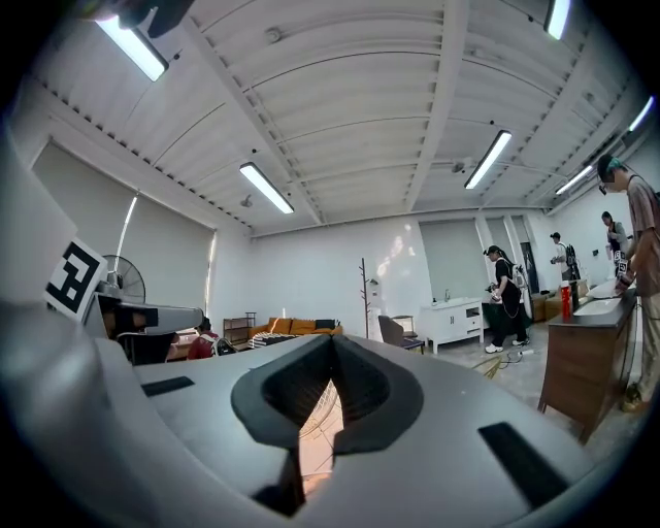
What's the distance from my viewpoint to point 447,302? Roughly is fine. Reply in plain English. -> From the lens, point 447,302 is about 2.4m away.
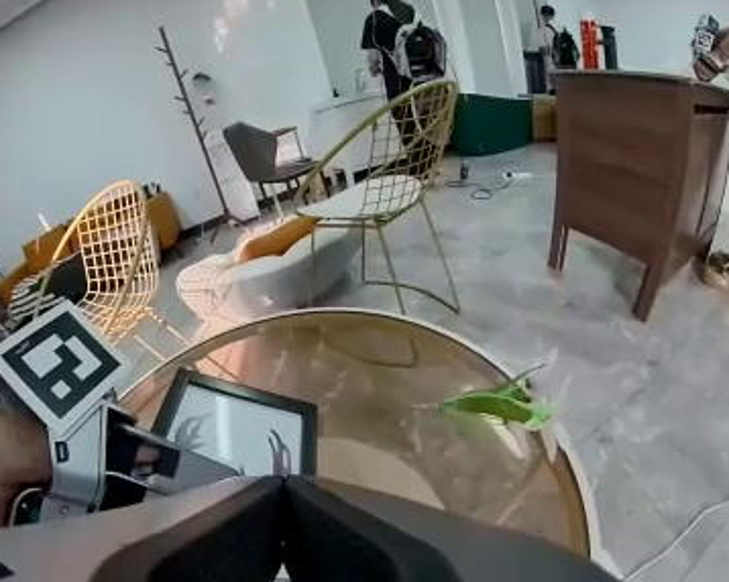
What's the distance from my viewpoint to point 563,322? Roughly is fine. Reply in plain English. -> From the lens, point 563,322 is about 1.0m away.
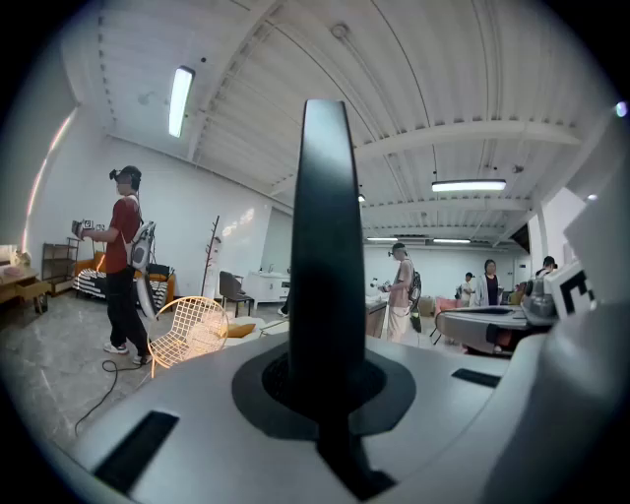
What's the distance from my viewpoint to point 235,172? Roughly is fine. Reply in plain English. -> From the lens, point 235,172 is about 2.8m away.
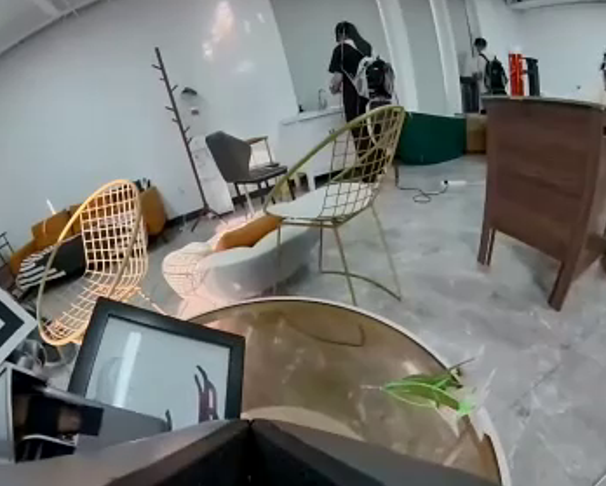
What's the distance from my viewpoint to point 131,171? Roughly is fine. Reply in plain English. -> From the lens, point 131,171 is about 2.5m away.
